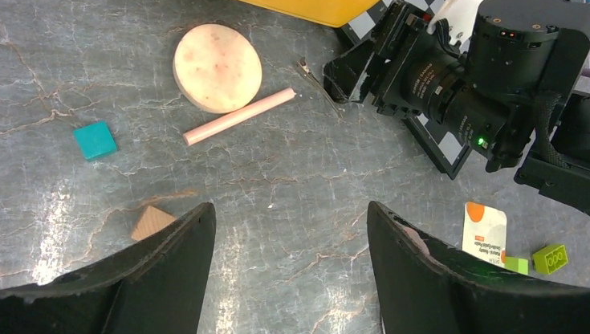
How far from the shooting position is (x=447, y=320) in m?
0.07

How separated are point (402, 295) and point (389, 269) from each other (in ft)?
0.04

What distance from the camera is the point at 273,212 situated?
1.218 feet

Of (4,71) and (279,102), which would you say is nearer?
(4,71)

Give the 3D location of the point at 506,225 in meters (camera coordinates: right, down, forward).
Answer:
(0.338, 0.093, 0.553)

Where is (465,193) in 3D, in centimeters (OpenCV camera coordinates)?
(25.6, 4.0, 51.7)

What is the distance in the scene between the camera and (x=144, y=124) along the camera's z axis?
0.32 meters

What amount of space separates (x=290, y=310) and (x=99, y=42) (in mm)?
322

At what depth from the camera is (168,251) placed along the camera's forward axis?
9.1 centimetres

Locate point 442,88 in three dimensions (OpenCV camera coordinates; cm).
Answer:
(12.4, -6.6, 29.1)

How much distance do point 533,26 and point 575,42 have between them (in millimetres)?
24

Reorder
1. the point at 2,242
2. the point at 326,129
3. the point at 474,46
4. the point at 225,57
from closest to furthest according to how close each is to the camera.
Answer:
the point at 474,46 → the point at 2,242 → the point at 225,57 → the point at 326,129

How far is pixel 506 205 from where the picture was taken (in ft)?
1.85

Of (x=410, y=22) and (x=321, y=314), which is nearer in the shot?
(x=410, y=22)

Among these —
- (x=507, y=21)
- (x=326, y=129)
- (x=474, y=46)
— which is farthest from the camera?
(x=326, y=129)

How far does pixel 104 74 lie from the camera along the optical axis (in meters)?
0.31

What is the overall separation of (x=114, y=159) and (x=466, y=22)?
1.097ft

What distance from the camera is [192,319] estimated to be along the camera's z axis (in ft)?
0.37

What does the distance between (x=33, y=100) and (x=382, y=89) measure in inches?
11.89

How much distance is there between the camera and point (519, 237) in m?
0.57

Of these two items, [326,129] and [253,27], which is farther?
[326,129]

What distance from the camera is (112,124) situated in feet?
1.01

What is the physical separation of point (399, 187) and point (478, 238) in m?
0.17
